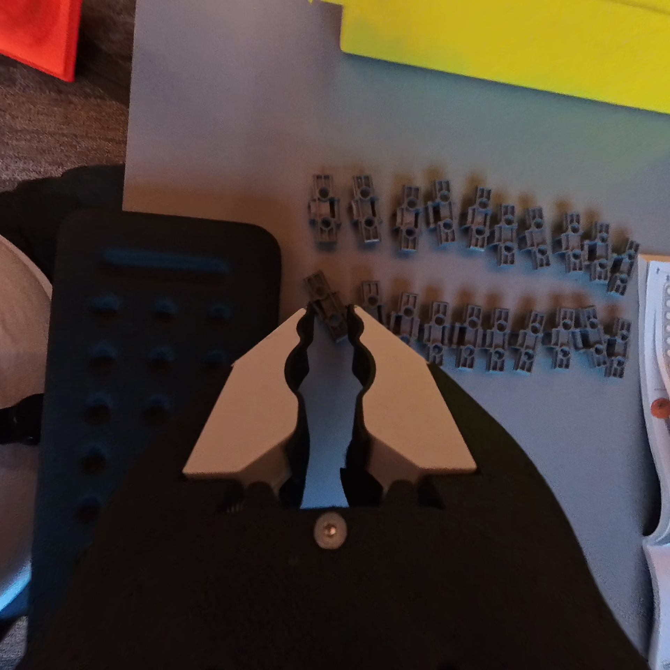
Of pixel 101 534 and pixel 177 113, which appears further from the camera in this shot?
pixel 177 113

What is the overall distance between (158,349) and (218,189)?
0.090 metres

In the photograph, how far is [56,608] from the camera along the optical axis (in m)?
0.119

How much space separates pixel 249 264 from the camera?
0.134 metres

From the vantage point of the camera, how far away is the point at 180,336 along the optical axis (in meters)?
0.128

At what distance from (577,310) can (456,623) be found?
199 millimetres

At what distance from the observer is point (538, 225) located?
17.0 centimetres

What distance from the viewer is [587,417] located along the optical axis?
0.177 meters

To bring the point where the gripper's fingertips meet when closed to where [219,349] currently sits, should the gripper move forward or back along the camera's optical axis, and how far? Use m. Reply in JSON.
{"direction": "back", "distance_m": 0.023}

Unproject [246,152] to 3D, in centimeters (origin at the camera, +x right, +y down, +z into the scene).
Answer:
(-4.8, -10.0, 15.4)

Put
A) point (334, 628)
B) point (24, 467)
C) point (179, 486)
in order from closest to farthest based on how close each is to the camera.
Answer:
point (334, 628) → point (179, 486) → point (24, 467)

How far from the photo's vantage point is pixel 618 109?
18.5 cm

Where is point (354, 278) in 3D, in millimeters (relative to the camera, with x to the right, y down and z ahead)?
(11, -32, 161)

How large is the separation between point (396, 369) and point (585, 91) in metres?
0.225

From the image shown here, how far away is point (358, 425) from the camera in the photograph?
0.075 m

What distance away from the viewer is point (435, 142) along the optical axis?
0.169 metres

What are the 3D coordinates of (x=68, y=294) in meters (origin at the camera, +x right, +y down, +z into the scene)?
(-0.117, -0.018, 0.123)

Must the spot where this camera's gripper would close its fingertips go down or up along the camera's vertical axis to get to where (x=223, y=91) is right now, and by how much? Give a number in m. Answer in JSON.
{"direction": "up", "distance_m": 0.119}

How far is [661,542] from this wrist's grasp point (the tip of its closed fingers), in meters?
0.244

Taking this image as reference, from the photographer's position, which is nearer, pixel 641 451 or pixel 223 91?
pixel 223 91

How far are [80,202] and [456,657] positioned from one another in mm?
385

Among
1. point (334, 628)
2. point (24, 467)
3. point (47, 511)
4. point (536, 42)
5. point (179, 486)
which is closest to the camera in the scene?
point (334, 628)

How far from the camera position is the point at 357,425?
76mm

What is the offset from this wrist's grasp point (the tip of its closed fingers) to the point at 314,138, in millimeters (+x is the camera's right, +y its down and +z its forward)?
(-10, -98, 6)

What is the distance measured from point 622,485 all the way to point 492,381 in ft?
0.363

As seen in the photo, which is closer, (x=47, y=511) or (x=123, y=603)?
(x=123, y=603)
